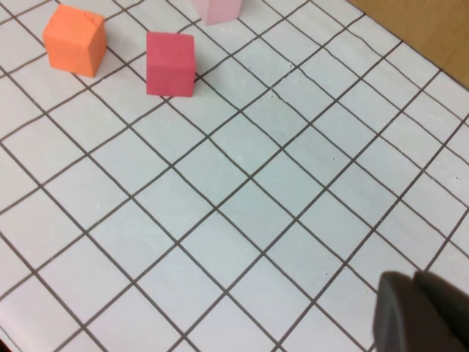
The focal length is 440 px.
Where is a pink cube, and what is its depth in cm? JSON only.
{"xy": [214, 11], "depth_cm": 41.0}
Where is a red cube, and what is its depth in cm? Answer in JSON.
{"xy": [170, 51], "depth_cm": 35.1}
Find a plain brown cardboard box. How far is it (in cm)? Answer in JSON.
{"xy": [434, 26], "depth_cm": 42.2}
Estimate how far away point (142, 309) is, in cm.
29.2
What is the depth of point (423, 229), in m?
0.36
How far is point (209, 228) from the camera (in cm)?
32.6
